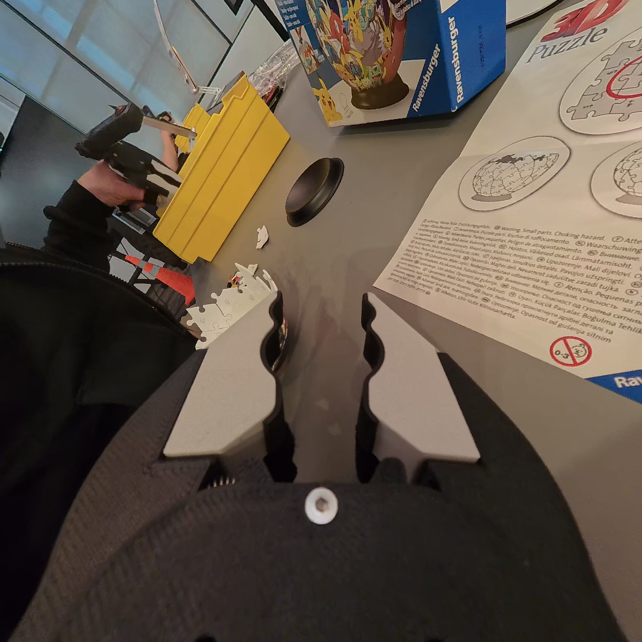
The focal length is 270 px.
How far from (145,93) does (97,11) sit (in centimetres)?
79.7

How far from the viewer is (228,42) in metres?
3.931

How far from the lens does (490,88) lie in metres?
0.187

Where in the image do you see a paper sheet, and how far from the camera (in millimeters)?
(520, 222), 136 millimeters

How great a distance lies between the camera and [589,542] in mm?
84

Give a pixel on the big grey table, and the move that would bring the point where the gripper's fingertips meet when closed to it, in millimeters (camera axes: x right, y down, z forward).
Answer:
(365, 145), offset (45, -166, 125)

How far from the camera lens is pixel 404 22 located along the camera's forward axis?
0.561 ft

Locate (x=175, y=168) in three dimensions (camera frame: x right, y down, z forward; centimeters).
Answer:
(-98.7, -103.7, 182.6)

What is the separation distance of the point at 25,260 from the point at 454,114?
414 millimetres

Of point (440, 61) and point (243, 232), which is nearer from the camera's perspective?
point (440, 61)

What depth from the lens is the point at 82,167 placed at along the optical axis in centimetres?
258.8

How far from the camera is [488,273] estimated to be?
13.8cm

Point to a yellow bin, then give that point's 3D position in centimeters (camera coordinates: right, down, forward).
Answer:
(222, 173), at (-16.2, -24.3, 44.4)

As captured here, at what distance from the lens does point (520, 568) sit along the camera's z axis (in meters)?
0.043

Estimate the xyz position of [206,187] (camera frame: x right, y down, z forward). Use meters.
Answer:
(-0.188, -0.219, 0.441)

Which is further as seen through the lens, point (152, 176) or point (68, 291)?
point (152, 176)

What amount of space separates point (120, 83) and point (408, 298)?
5454 mm

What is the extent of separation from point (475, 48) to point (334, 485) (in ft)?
0.824

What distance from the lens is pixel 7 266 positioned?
0.246m

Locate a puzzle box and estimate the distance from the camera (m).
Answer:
(400, 58), 0.191 m

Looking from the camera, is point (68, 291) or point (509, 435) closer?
point (509, 435)
